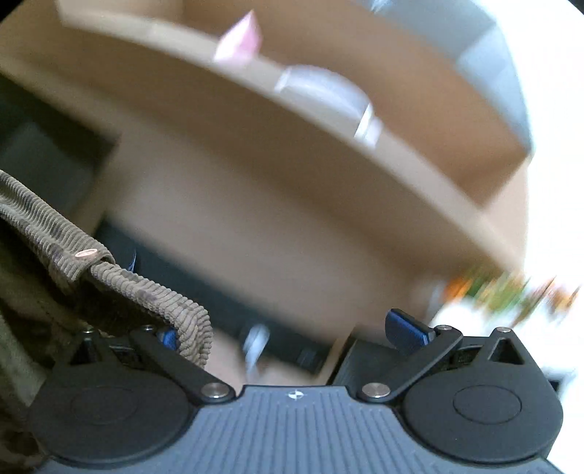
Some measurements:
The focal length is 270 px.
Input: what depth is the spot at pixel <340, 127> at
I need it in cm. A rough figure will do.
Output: The camera is 30 centimetres from the spot at pixel <340, 127>.
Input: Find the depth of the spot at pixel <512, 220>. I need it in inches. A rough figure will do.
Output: Maybe 17 inches.
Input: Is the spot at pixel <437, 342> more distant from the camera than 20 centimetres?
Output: no
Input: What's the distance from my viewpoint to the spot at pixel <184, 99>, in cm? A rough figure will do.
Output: Depth: 36 centimetres.
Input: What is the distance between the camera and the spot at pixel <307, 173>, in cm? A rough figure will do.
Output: The depth is 42 centimetres.
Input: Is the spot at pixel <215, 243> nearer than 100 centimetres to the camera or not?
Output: yes
